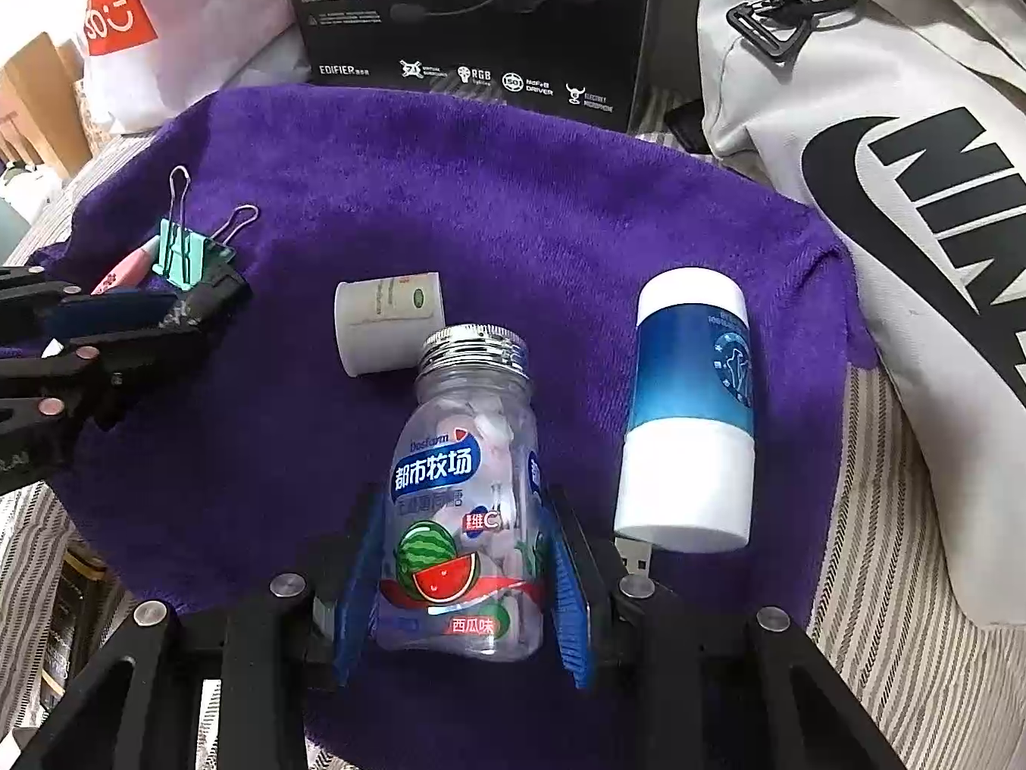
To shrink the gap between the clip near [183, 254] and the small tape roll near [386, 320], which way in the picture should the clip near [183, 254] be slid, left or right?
right
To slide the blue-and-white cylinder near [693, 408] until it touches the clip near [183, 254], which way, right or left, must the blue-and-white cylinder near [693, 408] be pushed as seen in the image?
left
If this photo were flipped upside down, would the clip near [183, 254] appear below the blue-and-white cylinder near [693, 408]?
yes
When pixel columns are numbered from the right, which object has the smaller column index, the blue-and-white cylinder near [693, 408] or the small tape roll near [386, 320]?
the blue-and-white cylinder
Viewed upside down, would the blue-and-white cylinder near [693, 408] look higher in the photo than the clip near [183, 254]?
yes
